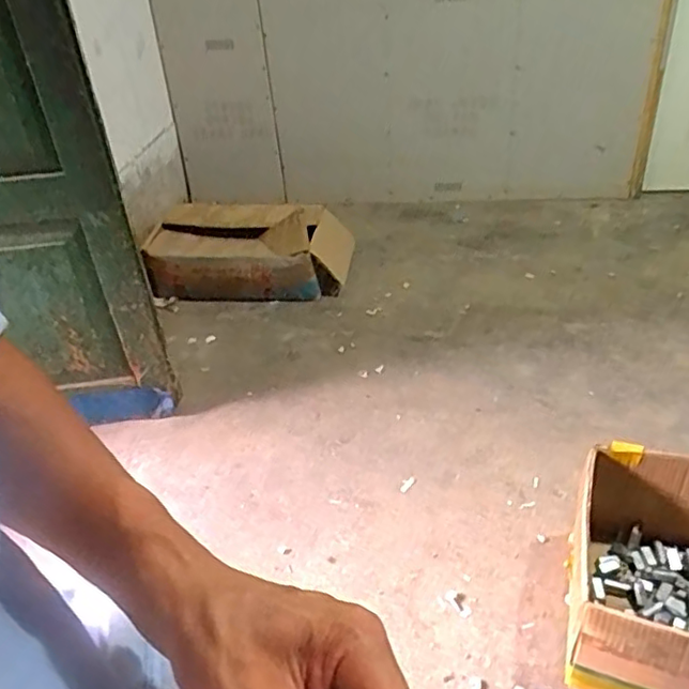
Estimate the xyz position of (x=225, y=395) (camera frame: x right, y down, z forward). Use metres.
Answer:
(-0.280, 0.119, 1.511)

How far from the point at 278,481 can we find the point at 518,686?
1.802 ft

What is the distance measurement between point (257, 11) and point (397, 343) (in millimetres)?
1206

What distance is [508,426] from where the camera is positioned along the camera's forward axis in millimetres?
1343

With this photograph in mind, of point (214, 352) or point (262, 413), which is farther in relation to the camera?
point (214, 352)

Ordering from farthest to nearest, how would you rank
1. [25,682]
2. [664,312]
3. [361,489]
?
[664,312] > [361,489] > [25,682]

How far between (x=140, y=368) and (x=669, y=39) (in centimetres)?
187.8

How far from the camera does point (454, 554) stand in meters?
1.095

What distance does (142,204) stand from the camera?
205.3 cm

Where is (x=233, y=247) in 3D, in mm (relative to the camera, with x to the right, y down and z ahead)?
(-309, -270, 1796)

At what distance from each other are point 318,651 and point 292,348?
138.9 centimetres

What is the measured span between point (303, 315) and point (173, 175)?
939 millimetres

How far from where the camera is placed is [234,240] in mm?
1816

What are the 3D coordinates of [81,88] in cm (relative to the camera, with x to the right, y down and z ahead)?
(-42.1, -41.0, 103.0)

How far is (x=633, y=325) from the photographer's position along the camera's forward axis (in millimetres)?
1551

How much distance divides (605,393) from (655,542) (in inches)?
16.14

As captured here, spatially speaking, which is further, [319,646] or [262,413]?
[262,413]

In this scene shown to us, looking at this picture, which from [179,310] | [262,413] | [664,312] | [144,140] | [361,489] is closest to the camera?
[361,489]

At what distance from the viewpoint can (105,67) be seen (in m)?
1.855

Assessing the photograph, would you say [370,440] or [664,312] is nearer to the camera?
[370,440]

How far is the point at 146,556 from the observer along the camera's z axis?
290 mm

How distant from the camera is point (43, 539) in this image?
0.333 m

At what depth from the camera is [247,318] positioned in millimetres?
1740
